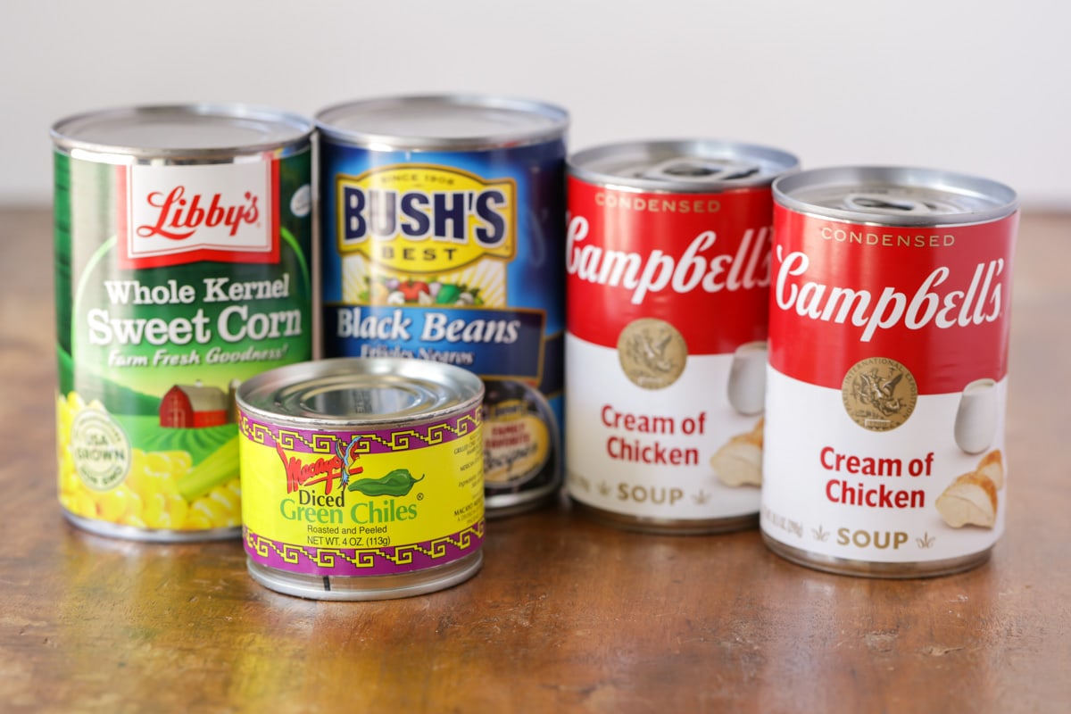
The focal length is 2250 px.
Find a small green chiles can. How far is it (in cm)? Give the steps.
Position in the image: (363, 477)
Endpoints: (243, 490), (481, 462)
Size in pixels = √((481 - 243)² + (490 - 462)²) = 240 px
Physical size ≈ 6.6 cm
Depth = focal length · physical size / size in pixels = 2250 · 6.6 / 240 = 61.9 cm
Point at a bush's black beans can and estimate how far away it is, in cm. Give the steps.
Position in the image: (455, 261)
Endpoints: (401, 100), (535, 504)
Size in pixels = √((535 - 401)² + (504 - 100)²) = 426 px
Physical size ≈ 12.6 cm
Depth = focal length · physical size / size in pixels = 2250 · 12.6 / 426 = 66.5 cm
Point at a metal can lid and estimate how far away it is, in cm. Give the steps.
Position in the image: (182, 132)
Endpoints: (52, 134), (312, 128)
Size in pixels = √((312 - 52)² + (134 - 128)²) = 260 px
Physical size ≈ 7.8 cm
Depth = focal length · physical size / size in pixels = 2250 · 7.8 / 260 = 67.5 cm
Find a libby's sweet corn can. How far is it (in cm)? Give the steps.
Position in the image: (173, 304)
Endpoints: (135, 538), (203, 105)
Size in pixels = √((203 - 135)² + (538 - 105)²) = 438 px
Physical size ≈ 12.6 cm
Depth = focal length · physical size / size in pixels = 2250 · 12.6 / 438 = 64.7 cm
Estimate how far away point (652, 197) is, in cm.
63.9
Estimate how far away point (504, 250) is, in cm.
66.3
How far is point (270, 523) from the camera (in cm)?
61.6
